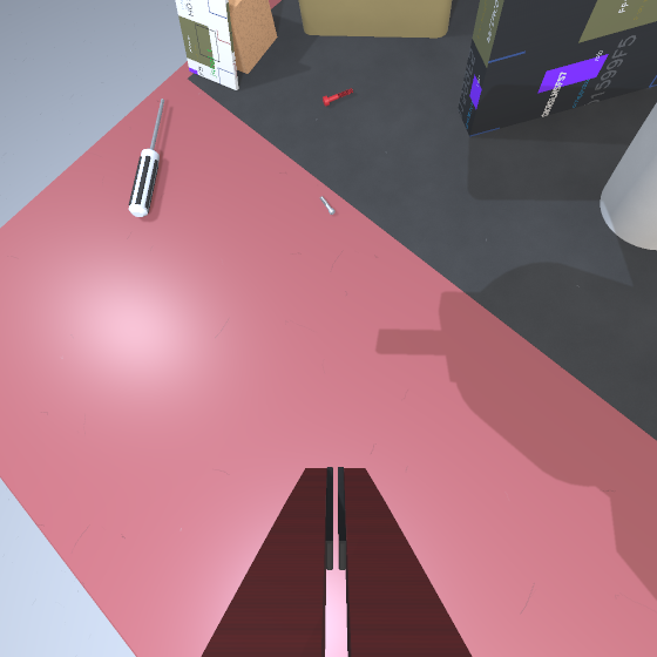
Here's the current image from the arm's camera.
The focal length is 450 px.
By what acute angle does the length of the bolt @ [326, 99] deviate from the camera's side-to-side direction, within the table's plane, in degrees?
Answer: approximately 22 degrees
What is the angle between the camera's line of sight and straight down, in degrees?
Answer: approximately 20 degrees
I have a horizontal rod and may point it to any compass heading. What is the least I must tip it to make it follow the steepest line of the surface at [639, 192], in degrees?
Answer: approximately 86 degrees
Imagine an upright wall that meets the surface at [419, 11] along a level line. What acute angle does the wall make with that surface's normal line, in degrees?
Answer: approximately 90 degrees
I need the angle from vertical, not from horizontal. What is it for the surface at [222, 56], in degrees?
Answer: approximately 18 degrees
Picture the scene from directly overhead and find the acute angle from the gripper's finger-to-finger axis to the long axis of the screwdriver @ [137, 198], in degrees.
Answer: approximately 87 degrees
